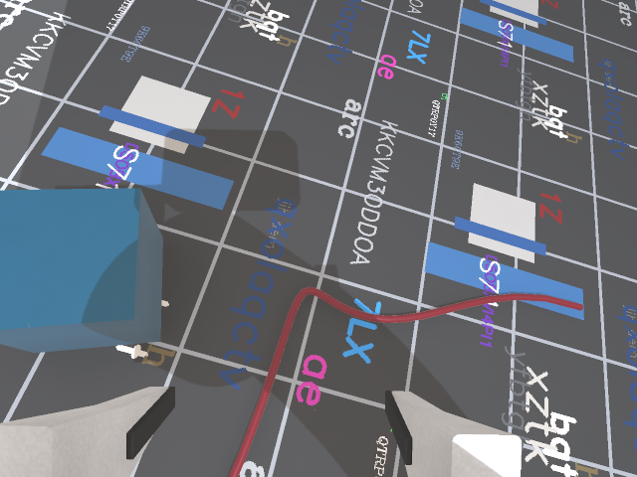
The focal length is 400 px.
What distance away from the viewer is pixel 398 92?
0.863 ft

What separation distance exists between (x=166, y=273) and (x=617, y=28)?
1.333ft

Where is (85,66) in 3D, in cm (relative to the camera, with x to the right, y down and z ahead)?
(-13.3, -9.8, 22.7)

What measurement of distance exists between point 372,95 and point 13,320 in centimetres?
22.1

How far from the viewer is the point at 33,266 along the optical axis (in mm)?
134

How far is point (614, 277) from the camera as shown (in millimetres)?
237

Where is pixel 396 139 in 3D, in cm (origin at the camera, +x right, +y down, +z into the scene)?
(4.8, -6.1, 24.8)

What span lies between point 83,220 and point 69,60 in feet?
0.456

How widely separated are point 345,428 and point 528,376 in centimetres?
9.9

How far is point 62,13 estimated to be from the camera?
23.9 centimetres

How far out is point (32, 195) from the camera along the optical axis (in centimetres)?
14.3

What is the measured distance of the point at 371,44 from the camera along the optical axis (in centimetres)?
27.6

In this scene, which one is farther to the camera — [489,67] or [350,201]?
[489,67]

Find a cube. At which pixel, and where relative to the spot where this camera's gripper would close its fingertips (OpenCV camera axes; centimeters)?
(79, 269), offset (-7.0, -3.8, 1.5)

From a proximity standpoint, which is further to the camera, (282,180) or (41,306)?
(282,180)

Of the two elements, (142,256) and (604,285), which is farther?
(604,285)

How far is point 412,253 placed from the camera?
0.219 meters

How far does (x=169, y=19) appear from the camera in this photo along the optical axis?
0.252 metres
